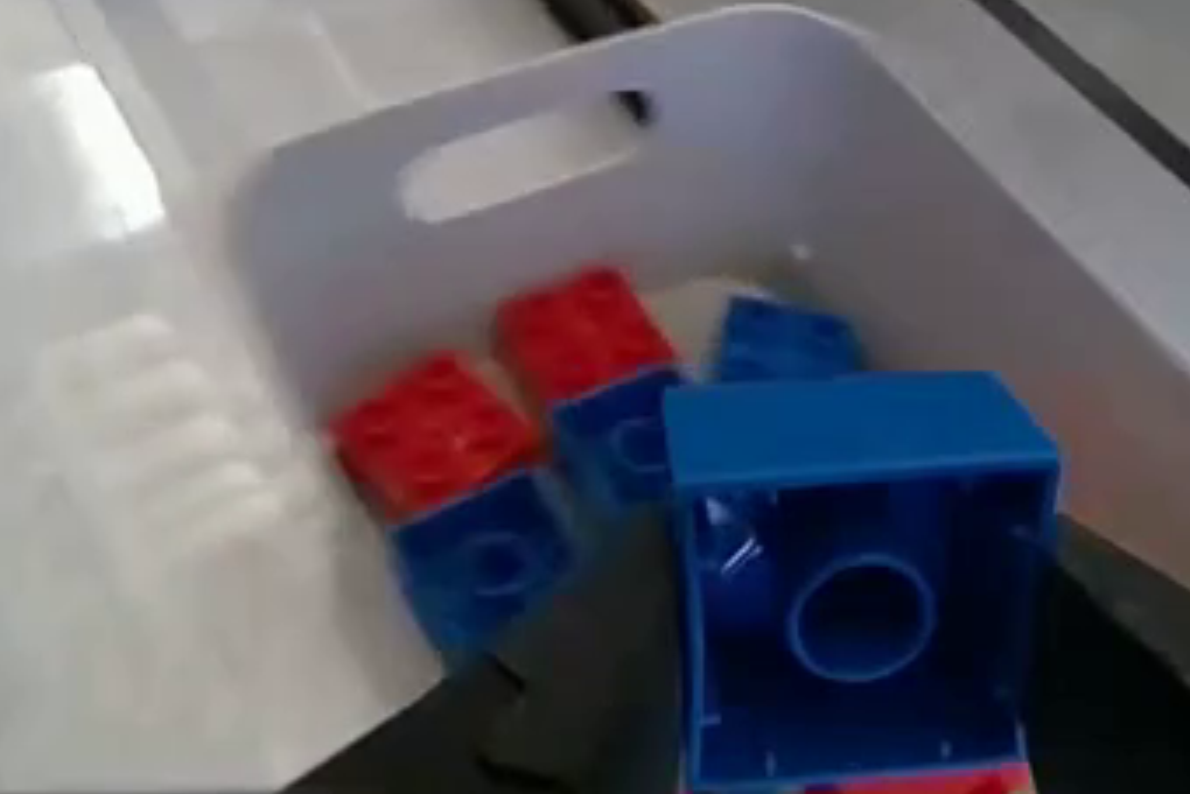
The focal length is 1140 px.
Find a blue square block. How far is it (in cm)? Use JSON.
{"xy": [852, 578], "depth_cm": 10.2}
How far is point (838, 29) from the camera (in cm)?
24.0
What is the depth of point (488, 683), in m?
0.071
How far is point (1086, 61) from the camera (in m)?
1.788
